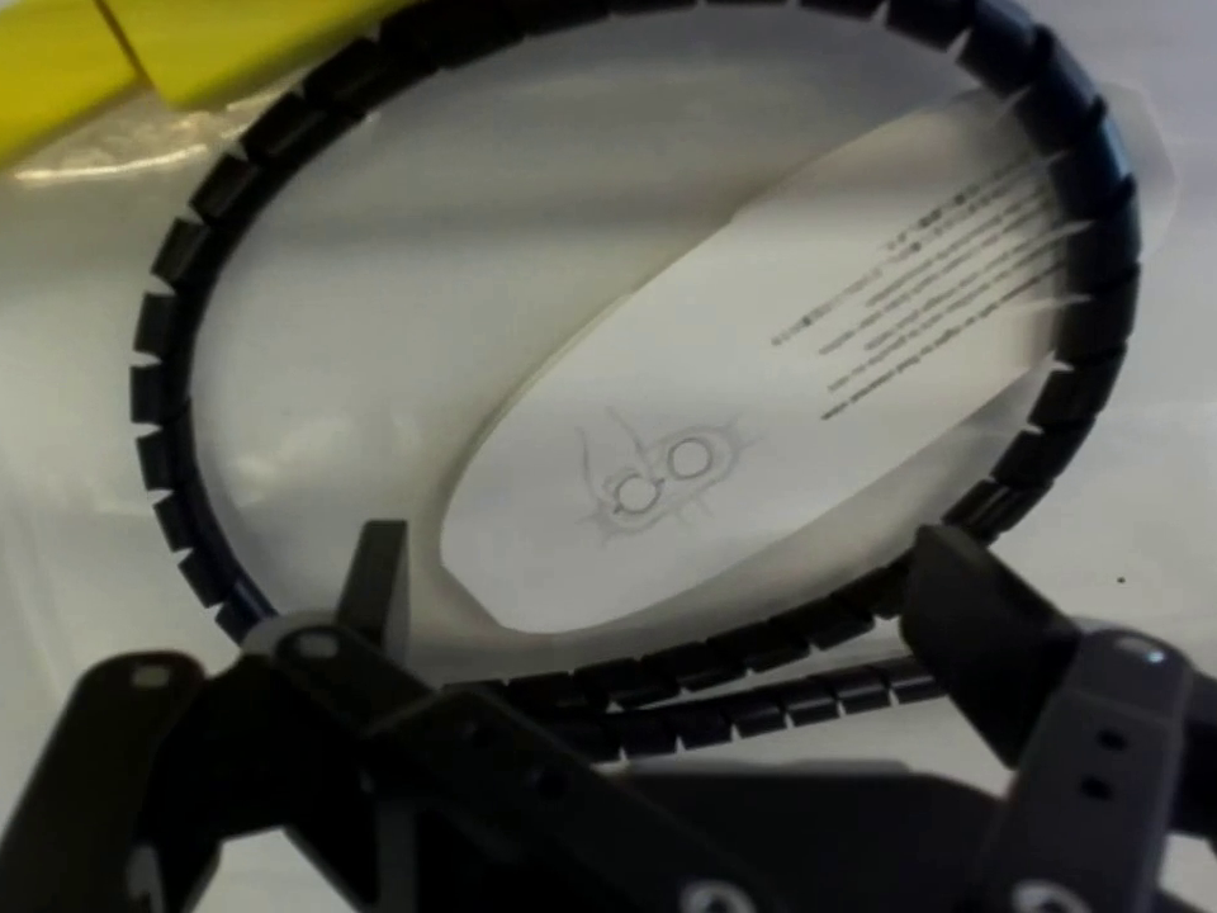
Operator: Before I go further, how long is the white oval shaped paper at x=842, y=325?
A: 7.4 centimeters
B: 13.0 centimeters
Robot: B: 13.0 centimeters
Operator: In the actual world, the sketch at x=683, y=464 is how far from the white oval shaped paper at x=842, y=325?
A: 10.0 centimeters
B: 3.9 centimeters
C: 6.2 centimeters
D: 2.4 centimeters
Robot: B: 3.9 centimeters
